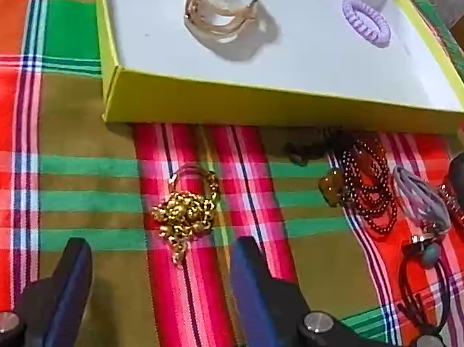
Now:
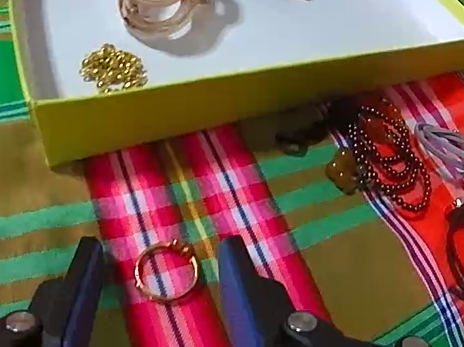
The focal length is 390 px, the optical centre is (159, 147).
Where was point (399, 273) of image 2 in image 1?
[358, 277]
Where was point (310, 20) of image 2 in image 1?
[332, 57]
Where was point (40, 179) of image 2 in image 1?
[94, 131]
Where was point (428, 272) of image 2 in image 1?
[381, 283]
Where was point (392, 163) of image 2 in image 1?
[370, 191]
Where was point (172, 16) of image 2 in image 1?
[226, 24]
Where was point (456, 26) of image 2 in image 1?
[450, 97]
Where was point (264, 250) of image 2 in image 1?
[262, 231]
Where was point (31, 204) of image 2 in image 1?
[85, 150]
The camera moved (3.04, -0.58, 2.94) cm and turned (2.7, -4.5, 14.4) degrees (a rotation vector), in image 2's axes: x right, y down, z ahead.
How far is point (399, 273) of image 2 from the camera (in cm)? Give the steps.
Same point in image 1: (358, 277)
Lens distortion: too large to triangulate
Depth ≈ 12.6 cm
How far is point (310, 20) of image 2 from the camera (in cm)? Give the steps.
Same point in image 1: (332, 57)
Lens distortion: too large to triangulate
Depth ≈ 21.2 cm
